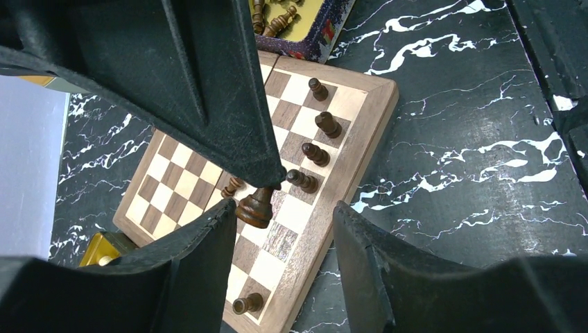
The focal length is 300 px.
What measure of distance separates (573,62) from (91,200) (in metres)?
0.626

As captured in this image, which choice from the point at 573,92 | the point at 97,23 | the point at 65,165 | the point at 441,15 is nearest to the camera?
the point at 97,23

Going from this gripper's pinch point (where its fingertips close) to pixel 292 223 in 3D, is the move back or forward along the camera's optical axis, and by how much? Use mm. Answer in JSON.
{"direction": "forward", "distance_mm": 148}

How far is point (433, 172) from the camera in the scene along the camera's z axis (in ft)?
0.908

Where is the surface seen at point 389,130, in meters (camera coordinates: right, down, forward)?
(0.102, -0.040, 0.304)

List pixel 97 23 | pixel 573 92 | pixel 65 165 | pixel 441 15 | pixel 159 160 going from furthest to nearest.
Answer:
pixel 65 165
pixel 159 160
pixel 441 15
pixel 573 92
pixel 97 23

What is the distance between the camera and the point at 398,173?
0.951ft

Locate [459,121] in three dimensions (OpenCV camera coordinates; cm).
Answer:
(15.9, -4.4, 27.7)

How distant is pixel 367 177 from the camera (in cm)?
30.2

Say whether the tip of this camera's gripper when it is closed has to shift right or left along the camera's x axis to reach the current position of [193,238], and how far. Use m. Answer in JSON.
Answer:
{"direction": "left", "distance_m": 0.027}

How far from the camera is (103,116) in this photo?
20.80 inches

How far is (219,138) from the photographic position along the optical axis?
0.109 m

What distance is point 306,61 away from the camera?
0.337m

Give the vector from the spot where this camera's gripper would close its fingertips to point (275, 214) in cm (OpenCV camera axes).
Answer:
(-1.1, 2.8, 15.8)

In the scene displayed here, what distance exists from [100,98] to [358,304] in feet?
1.993

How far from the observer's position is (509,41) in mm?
276

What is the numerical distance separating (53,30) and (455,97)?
0.303m

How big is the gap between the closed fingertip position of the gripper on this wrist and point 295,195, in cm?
15.4

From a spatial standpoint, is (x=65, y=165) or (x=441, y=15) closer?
(x=441, y=15)

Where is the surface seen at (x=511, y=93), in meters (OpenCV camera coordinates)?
(0.199, -0.068, 0.265)

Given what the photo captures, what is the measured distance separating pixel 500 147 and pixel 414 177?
75 millimetres

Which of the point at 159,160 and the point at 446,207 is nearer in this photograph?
the point at 446,207

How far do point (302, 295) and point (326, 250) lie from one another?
4.8 cm

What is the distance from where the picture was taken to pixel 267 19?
0.410 metres

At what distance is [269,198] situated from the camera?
0.414ft

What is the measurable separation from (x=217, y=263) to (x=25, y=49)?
0.286 feet

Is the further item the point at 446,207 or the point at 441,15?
the point at 441,15
